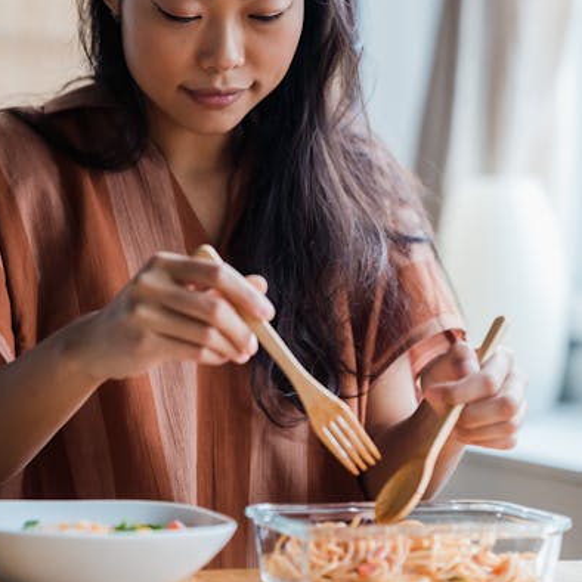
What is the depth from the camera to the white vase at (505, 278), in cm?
293.0
